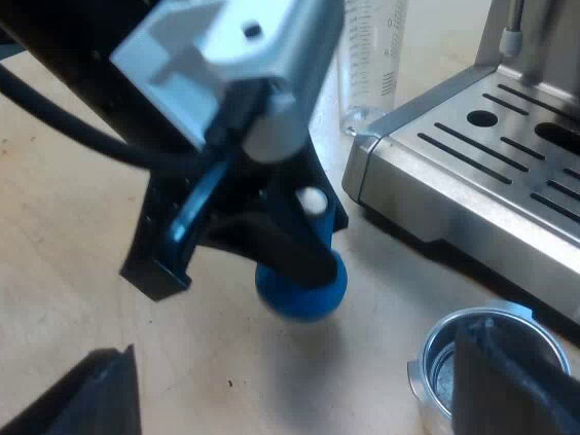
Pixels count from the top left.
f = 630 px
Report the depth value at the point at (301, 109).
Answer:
~19.6 cm
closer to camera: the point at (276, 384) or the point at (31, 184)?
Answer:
the point at (276, 384)
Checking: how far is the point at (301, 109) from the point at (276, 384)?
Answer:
~17.8 cm
